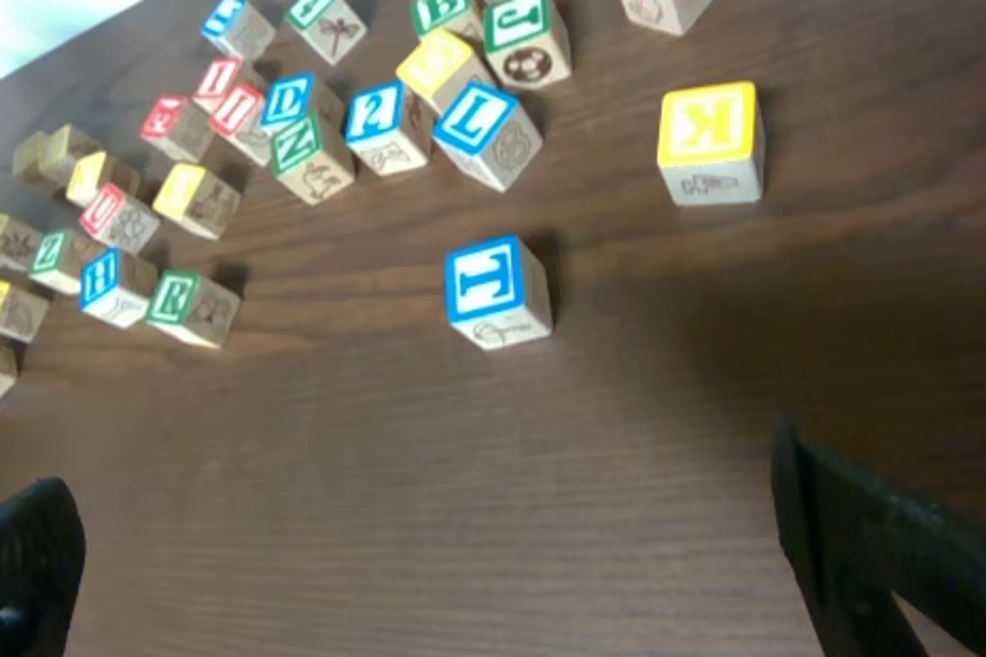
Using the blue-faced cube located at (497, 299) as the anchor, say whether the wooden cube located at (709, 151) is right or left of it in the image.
Right
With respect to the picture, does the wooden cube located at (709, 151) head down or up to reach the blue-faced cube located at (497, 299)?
Down
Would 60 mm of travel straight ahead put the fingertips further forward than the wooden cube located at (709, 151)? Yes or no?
No
